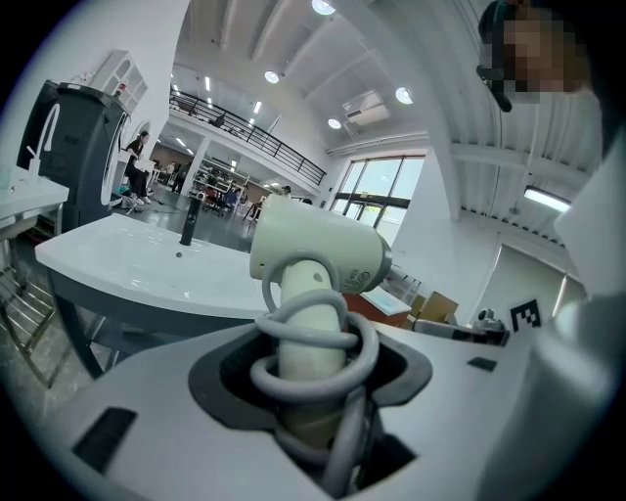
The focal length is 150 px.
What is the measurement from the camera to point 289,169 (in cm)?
579.9

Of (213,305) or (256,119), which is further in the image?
(256,119)

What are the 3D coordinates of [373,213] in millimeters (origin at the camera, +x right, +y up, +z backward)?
(2018, 1232, -4665)

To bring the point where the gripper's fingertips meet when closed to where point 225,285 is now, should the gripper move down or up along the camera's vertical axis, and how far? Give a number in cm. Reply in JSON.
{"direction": "down", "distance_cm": 4.4}

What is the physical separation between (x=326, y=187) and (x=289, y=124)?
3.342m

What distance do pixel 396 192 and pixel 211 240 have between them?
502.5 cm

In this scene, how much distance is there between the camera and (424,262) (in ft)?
9.566

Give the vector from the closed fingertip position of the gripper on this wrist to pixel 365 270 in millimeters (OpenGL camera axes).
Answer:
(35, 37, -6)

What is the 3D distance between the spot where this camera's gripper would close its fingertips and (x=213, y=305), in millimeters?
287

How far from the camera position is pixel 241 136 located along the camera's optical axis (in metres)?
4.684

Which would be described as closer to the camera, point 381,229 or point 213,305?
point 213,305

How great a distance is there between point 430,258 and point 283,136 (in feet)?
23.058

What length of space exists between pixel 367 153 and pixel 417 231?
12.540ft

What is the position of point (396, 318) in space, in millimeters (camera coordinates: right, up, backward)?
(629, -511, -967)

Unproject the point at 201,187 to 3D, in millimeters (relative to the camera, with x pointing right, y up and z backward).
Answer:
(-4023, 2303, -4402)

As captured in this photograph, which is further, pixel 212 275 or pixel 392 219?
pixel 392 219

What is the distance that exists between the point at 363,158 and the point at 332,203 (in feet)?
7.648

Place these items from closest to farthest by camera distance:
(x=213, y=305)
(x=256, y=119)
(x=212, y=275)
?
(x=213, y=305), (x=212, y=275), (x=256, y=119)

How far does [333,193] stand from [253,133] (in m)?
4.225

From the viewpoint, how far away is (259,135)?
192.69 inches

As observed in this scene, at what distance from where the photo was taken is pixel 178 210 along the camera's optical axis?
234.5 centimetres

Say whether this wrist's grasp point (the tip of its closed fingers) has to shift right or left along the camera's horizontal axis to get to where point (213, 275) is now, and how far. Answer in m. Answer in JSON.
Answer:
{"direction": "left", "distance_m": 0.303}

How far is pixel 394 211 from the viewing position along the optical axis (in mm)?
4097

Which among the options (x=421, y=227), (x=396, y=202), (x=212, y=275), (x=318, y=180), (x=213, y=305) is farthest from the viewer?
(x=318, y=180)

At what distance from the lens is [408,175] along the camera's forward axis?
394.0 centimetres

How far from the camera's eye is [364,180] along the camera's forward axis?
5.285 meters

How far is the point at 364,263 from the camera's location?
11.4 centimetres
